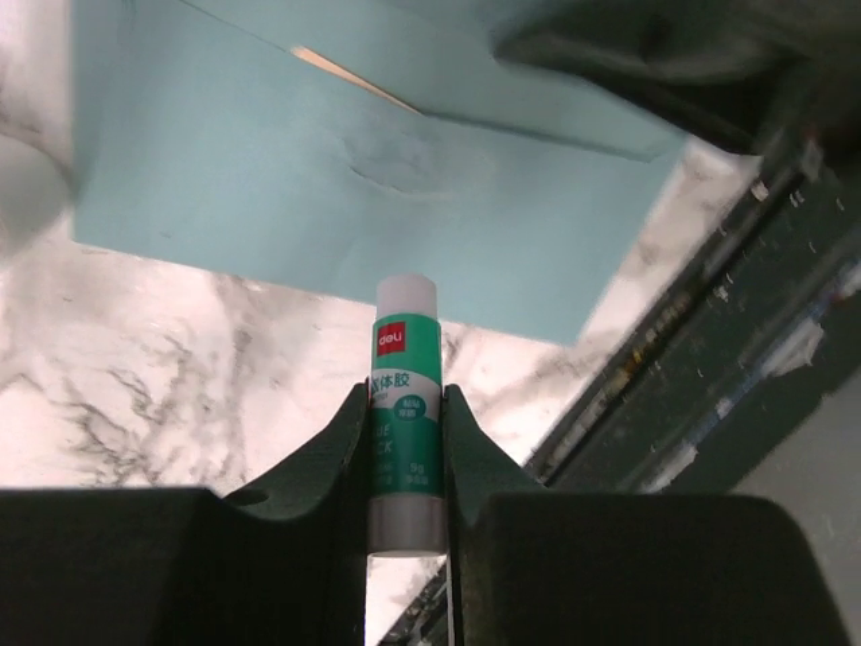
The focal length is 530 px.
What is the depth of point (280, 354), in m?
0.239
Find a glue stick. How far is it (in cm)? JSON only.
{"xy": [408, 505], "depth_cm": 11.7}
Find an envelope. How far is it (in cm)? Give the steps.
Position in the image: (229, 158)
Edges: (75, 82), (650, 203)
Size in the image = sqrt((650 - 75)^2 + (203 - 82)^2) = 588 px
Real size ≈ 21.9 cm
Depth = focal length * real size / size in the image = 530 * 21.9 / 588 = 19.7 cm
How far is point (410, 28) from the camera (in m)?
0.177
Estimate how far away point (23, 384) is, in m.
0.227
